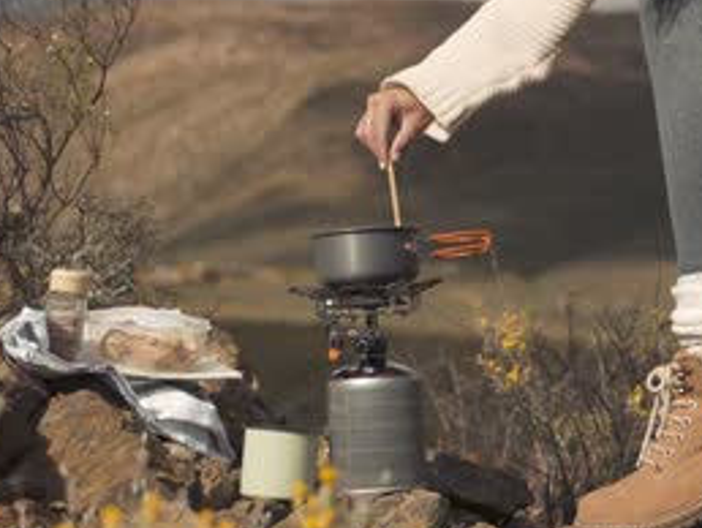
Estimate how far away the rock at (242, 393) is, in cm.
609.0
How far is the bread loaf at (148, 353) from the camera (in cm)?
562.9
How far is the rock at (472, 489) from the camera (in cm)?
539.8
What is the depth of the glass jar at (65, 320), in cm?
537.1
